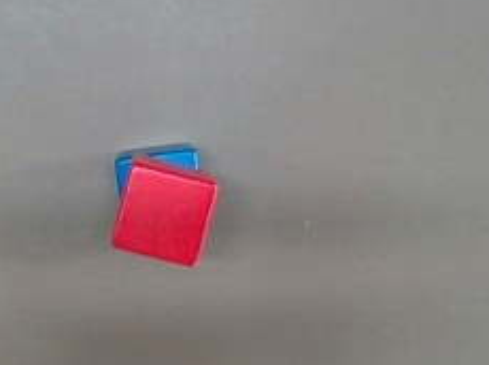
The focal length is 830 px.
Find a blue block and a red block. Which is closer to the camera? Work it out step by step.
Blue block: pixel (183, 155), depth ≈ 49.6 cm
Red block: pixel (171, 198), depth ≈ 45.0 cm
Comparison: 45.0 < 49.6
Closer: red block
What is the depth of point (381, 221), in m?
0.553
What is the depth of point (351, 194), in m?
0.550
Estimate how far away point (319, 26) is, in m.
0.533
